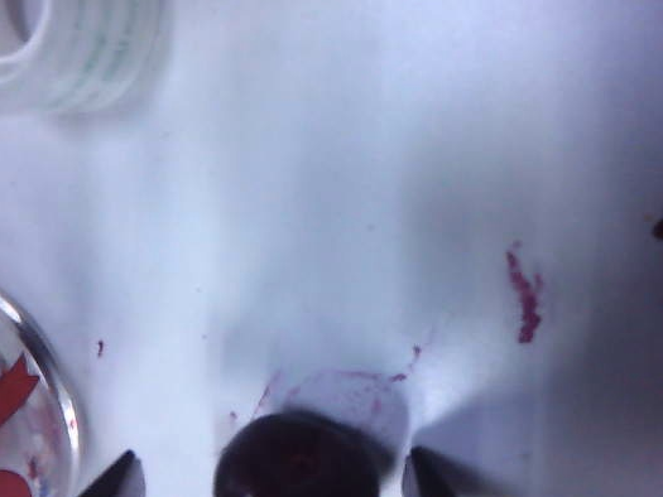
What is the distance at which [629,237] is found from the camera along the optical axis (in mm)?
81

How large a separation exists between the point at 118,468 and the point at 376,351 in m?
0.045

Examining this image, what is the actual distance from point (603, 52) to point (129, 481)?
9.3 cm

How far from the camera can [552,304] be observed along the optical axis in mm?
88

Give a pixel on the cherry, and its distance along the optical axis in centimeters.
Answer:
(294, 479), 9.5 centimeters

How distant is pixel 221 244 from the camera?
0.109 m

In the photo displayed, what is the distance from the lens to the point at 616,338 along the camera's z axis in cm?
8.5

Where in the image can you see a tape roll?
(38,13)

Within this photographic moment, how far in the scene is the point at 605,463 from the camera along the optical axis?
90mm

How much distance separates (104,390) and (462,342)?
84mm

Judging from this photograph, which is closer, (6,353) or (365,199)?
(365,199)

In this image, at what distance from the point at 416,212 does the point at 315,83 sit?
0.027m

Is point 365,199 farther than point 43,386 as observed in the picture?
No

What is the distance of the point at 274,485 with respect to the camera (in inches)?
3.73

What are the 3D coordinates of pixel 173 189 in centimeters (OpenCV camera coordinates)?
(-3.0, -1.1, 11.0)

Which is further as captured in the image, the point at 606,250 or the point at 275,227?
the point at 275,227

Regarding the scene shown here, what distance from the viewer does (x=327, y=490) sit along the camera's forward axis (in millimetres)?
94

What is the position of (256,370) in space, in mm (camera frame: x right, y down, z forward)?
(-15, 24, 113)

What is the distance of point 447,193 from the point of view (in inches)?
3.52
